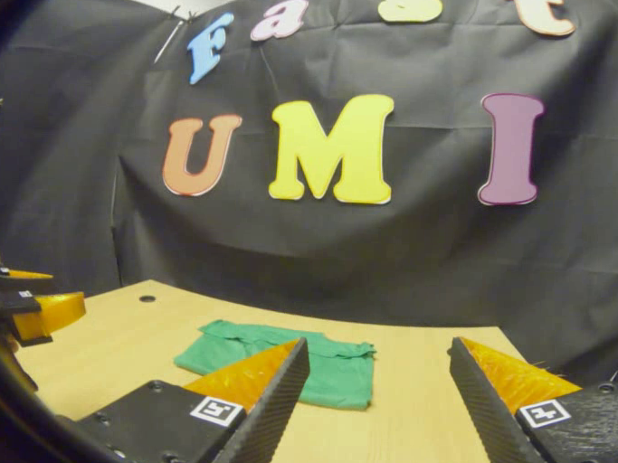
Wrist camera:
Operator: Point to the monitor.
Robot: No monitor in view, so I can't say.
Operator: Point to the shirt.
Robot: (331, 370)
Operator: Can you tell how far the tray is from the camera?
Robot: I'd need a view that shows the tray, and this one doesn't.
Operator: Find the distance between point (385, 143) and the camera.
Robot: 64.9 cm.
